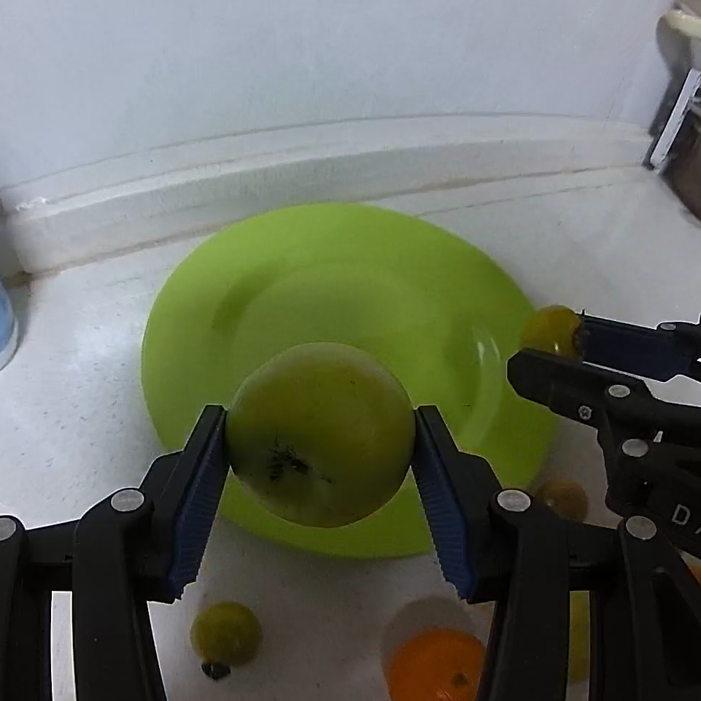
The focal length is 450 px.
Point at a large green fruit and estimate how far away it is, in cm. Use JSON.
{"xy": [322, 423], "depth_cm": 9.6}
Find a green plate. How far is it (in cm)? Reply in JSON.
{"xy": [379, 281], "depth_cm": 27.6}
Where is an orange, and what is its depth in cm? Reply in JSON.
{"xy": [432, 676], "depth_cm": 11.2}
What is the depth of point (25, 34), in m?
0.168
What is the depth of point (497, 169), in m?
0.382
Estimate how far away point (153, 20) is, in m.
0.198
